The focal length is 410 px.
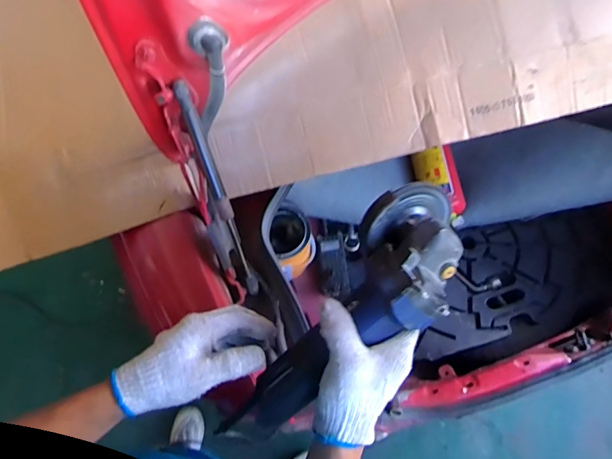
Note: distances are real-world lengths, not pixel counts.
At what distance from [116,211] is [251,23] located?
0.332 meters

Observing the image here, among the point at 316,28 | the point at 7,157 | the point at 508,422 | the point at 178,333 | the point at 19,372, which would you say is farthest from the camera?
the point at 19,372

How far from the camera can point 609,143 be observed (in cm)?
106.8

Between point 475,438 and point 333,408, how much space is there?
1.181 metres

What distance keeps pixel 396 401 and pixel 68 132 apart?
29.04 inches

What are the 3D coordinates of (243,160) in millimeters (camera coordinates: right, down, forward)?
(-93, -102, 611)

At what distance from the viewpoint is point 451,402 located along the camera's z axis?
2.717ft

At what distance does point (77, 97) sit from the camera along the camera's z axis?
64.4 centimetres

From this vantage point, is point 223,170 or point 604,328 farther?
point 604,328

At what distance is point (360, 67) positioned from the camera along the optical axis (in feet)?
1.931

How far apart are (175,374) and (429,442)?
1.172 metres

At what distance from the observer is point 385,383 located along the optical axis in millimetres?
370

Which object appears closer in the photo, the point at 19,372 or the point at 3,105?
the point at 3,105

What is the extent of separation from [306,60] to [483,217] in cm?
76.5

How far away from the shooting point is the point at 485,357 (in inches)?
38.80

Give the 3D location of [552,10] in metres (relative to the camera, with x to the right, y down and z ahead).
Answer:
(0.367, -0.327, 0.614)

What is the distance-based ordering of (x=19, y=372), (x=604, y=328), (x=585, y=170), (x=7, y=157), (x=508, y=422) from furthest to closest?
(x=19, y=372) → (x=508, y=422) → (x=585, y=170) → (x=604, y=328) → (x=7, y=157)

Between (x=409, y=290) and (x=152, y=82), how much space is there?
0.373m

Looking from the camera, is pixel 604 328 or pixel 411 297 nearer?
pixel 411 297

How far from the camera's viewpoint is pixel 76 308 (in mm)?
1666

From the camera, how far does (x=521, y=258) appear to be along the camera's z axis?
1147mm

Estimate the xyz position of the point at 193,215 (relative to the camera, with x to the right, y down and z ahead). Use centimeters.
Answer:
(-16.7, -2.1, 61.7)

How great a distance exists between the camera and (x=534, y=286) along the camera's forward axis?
1094 mm
